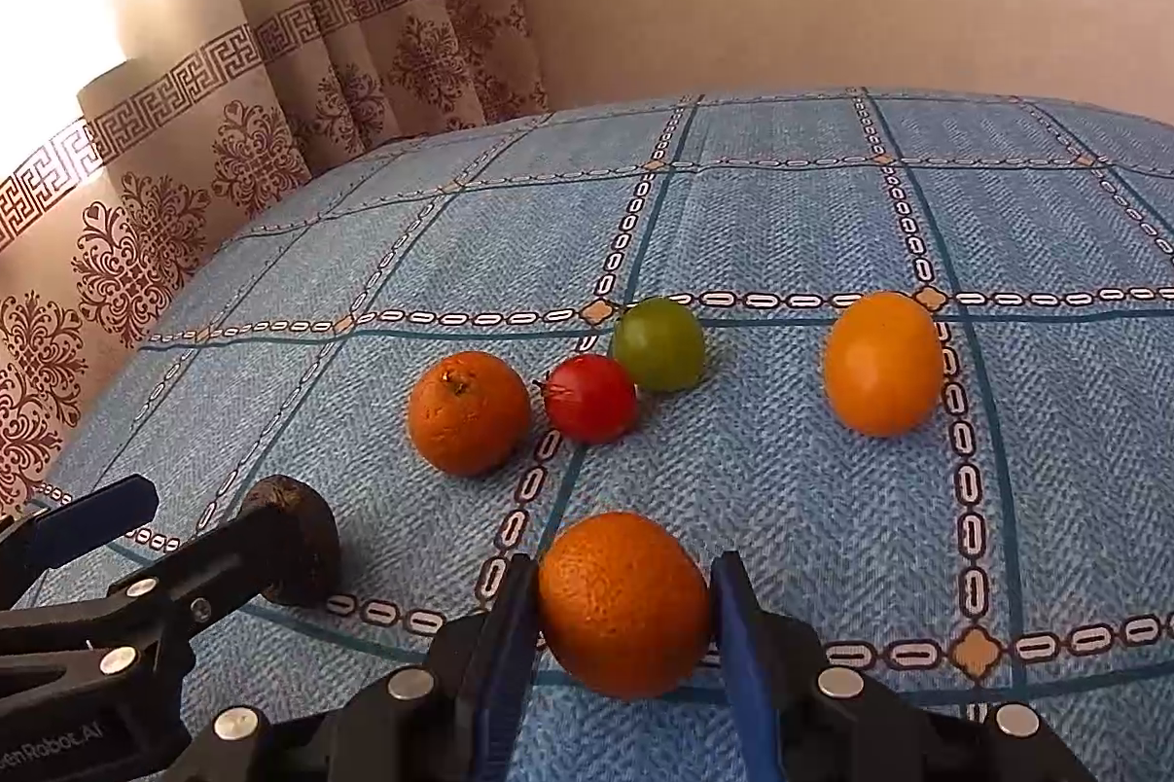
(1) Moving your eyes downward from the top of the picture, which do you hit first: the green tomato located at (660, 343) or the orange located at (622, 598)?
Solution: the green tomato
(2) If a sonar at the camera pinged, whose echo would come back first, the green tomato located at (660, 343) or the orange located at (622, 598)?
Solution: the orange
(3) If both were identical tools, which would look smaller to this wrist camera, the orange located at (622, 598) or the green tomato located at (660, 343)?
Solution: the green tomato
